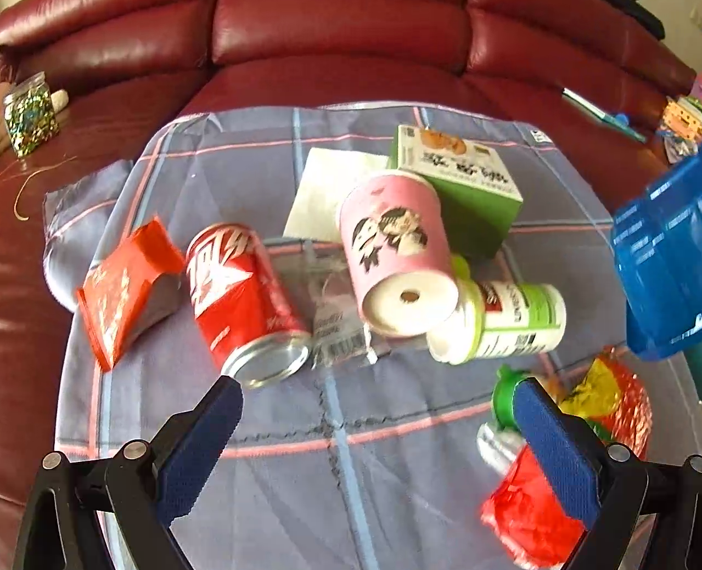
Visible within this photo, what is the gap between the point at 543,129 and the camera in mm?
614

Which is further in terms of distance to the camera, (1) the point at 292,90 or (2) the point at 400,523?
(1) the point at 292,90

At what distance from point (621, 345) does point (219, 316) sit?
0.329 meters

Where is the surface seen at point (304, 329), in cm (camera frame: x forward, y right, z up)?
(18.3, -2.5, -2.4)

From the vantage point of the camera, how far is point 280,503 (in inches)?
6.39

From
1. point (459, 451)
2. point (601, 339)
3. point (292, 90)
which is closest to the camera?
point (459, 451)

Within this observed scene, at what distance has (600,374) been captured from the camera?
19.4 cm

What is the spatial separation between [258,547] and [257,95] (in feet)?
2.123

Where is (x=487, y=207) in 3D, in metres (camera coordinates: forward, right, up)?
(0.227, 0.098, 0.057)

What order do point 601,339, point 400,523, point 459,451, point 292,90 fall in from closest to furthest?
1. point 400,523
2. point 459,451
3. point 601,339
4. point 292,90

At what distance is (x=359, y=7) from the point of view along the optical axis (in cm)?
66.4

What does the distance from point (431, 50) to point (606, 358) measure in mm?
890

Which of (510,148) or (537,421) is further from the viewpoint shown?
(510,148)

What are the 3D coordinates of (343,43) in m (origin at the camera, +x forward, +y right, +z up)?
(0.706, -0.031, 0.617)

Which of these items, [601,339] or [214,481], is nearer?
[214,481]

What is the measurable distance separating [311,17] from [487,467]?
0.952 metres

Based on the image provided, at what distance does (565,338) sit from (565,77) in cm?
107.4

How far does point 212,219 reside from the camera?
0.281 meters

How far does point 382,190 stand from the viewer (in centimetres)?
19.9

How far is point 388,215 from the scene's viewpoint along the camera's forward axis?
0.602ft

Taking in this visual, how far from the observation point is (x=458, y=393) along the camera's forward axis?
209 mm

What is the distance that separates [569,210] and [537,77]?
0.799 meters

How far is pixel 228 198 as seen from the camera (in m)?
0.296
